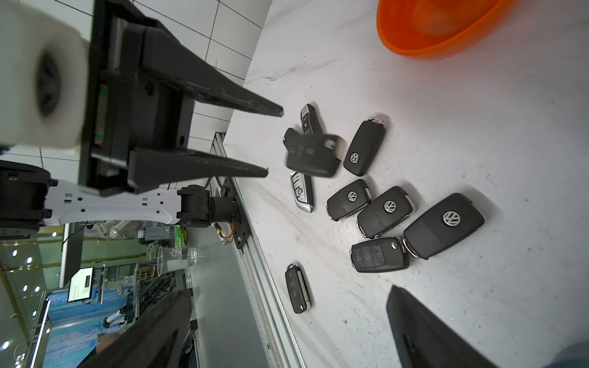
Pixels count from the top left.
Of the two objects the translucent orange round bowl near x=424, y=28 and the Mercedes-star car key near x=379, y=254, the farther one from the fingertips is the translucent orange round bowl.
Judged by distance to the camera, the black flip car key near x=295, y=281 versus the translucent orange round bowl near x=424, y=28 is farther.
In this photo, the way the translucent orange round bowl near x=424, y=28 must go, left or right, to reach the black flip car key near x=295, y=281 is left.
The translucent orange round bowl near x=424, y=28 is the target; the vertical direction the black flip car key near x=295, y=281 needs to travel in the image is up.
